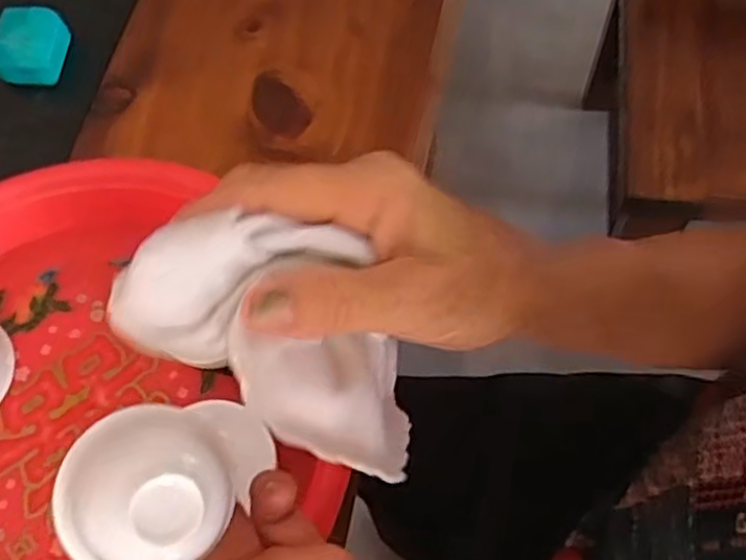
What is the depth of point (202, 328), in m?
0.233
